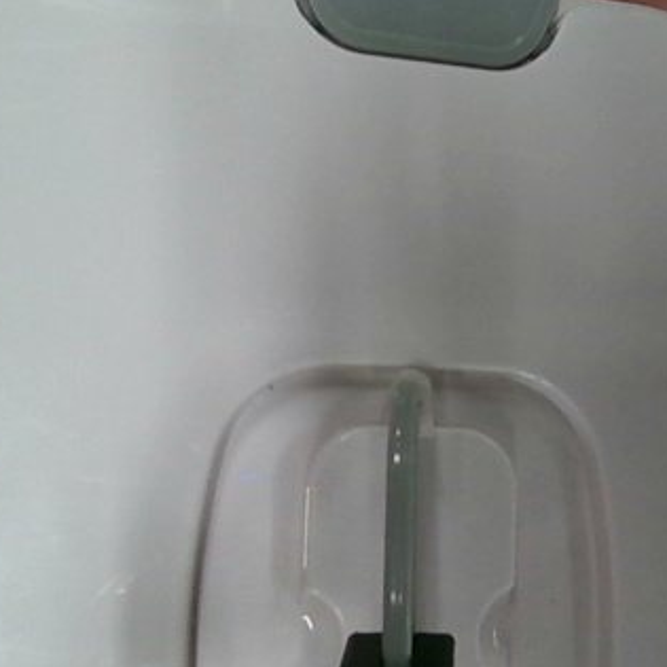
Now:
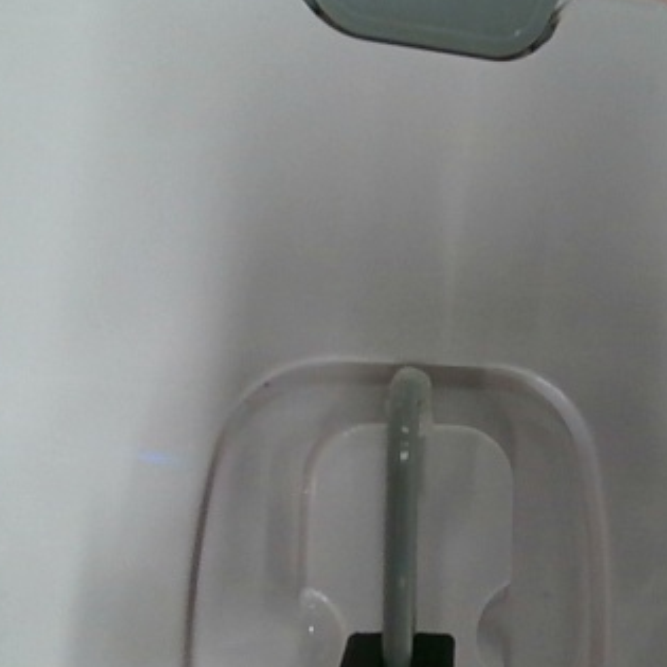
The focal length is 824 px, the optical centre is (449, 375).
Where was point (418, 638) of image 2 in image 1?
on the gripper
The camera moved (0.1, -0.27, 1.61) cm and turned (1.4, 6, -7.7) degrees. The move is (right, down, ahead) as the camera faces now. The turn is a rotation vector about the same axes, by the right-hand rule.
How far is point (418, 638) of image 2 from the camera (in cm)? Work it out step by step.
Same point in image 1: it moves with the camera, so can't triangulate
Depth by eye ~ 15.8 cm
